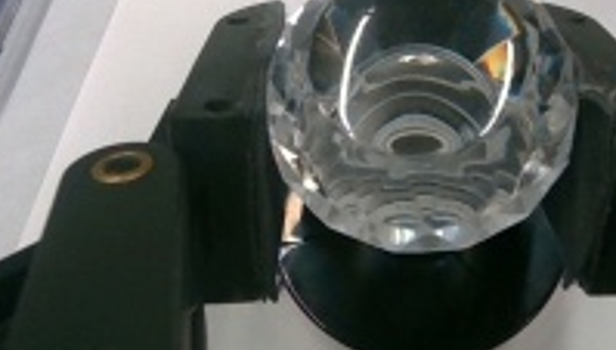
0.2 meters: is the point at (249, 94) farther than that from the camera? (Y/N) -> N
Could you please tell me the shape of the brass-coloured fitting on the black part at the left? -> A round ring
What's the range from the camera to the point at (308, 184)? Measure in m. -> 0.091 meters
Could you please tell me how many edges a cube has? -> A cube has twelve edges.
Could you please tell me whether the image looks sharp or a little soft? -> The image looks a little soft and grainy.
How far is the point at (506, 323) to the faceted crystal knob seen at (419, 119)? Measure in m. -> 0.036 meters
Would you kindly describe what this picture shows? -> A clear faceted object with a shiny dark round part beneath it sits between the black jaws of a gripper, above a pale surface.
